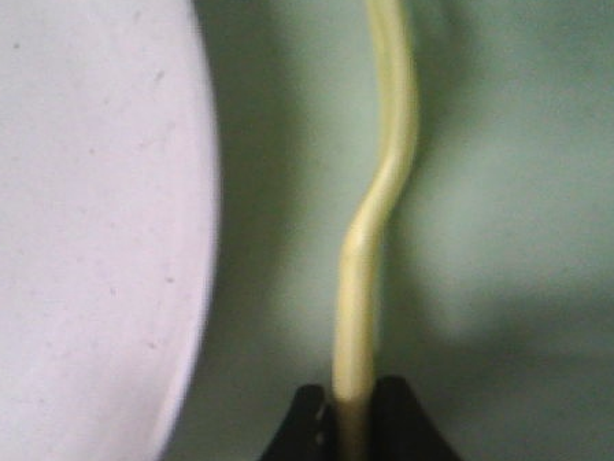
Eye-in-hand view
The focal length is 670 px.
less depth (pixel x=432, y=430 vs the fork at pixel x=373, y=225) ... pixel x=432, y=430
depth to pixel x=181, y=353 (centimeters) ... 11.9
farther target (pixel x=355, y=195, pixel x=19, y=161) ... pixel x=19, y=161
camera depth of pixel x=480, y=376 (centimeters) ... 11.9
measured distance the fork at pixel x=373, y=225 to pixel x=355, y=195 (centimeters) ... 1.0
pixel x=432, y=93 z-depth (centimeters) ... 12.4
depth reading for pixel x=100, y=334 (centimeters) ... 14.0
